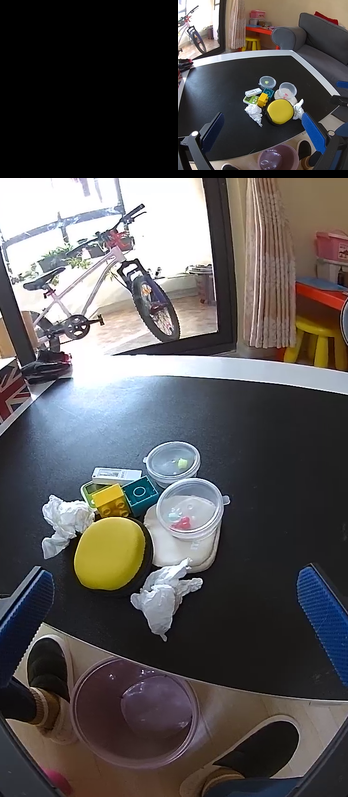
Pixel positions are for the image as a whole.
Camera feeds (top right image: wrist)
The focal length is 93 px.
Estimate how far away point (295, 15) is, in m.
1.092
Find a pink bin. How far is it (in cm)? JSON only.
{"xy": [278, 161], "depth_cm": 47.5}
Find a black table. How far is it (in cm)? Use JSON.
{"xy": [219, 82], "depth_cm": 34.1}
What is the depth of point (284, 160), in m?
0.470
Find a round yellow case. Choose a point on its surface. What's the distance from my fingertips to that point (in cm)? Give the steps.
Where the fingertips would meet: at (263, 112), depth ≈ 13.1 cm
Round yellow case: at (280, 111), depth ≈ 24.1 cm
Forward = object depth − fingertip depth = 24.1 − 13.1 = 11.0 cm
Right of the fingertips ≈ 4.7 cm
Down from the fingertips ≈ 2.9 cm
Total distance = √(forward² + right² + down²) = √(11.0² + 4.7² + 2.9²) = 12.3 cm
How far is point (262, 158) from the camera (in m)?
0.483
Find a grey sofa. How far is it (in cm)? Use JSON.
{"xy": [330, 42], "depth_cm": 80.1}
